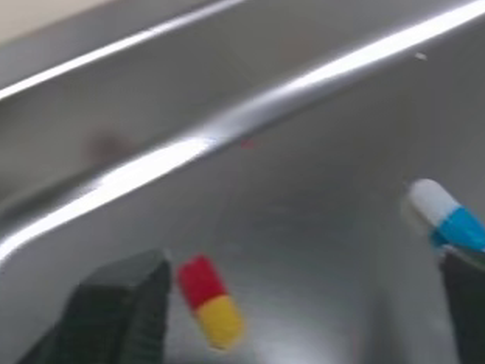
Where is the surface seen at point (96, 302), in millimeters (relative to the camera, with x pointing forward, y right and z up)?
(77, -18, -15)

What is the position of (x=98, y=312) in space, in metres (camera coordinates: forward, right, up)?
(0.075, -0.018, -0.016)

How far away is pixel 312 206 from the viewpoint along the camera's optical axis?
13.4 cm

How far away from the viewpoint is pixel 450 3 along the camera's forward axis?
0.162 meters

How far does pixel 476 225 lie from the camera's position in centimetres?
13.0

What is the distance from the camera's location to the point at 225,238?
12.9 cm

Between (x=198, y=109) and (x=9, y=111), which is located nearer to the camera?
(x=9, y=111)

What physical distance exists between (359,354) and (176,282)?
0.130 feet

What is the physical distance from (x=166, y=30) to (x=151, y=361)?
0.240 feet

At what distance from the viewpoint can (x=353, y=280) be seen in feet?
0.415

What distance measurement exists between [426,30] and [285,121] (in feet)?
0.157

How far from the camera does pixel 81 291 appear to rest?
81 mm

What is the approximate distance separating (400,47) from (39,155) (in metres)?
0.091

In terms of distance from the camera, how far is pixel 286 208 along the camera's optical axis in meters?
0.133

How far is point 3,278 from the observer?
0.121m

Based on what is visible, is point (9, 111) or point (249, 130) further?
point (249, 130)

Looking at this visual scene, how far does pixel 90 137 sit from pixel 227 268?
0.040 metres

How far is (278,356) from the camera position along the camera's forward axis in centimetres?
11.8

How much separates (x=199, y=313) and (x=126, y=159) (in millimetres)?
38

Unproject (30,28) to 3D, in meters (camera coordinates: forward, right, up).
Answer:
(0.147, -0.050, 0.036)
